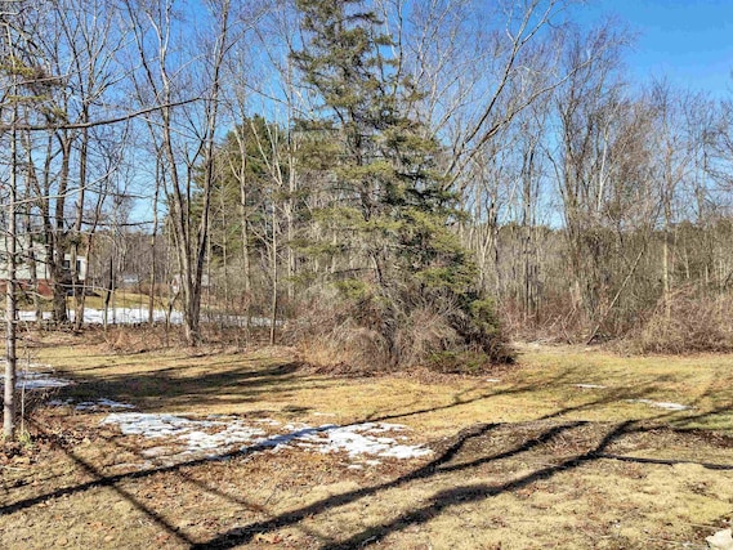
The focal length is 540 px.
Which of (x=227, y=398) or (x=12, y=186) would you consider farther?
(x=227, y=398)

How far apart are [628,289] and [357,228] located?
9098 mm

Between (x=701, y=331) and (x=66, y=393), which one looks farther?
(x=701, y=331)

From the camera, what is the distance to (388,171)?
10.9 m

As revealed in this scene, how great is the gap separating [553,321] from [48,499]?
51.2ft

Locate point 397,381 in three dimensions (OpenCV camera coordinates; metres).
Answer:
(0.58, 2.01, 10.17)

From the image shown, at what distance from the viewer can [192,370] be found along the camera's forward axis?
11563 millimetres

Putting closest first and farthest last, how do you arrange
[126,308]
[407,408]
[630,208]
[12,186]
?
[12,186]
[407,408]
[630,208]
[126,308]

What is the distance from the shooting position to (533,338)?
16701mm

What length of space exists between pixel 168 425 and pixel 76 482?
193cm

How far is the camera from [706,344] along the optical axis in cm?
1324

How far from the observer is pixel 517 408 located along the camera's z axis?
769 centimetres

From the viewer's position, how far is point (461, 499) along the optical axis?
4.04m

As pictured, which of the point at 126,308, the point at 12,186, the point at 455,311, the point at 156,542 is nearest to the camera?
the point at 156,542

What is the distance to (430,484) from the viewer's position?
4.41 meters

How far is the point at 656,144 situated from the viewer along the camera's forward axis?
18694 millimetres

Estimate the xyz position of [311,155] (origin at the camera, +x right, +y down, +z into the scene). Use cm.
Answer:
(-119, -258, 1158)

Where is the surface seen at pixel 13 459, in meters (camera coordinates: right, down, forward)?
(-3.23, 1.68, 4.91)

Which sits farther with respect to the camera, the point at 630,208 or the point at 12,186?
the point at 630,208

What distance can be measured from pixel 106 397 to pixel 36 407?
1.71 m

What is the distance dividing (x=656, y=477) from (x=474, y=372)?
262 inches

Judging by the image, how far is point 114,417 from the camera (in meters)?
6.74

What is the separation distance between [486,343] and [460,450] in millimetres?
6518
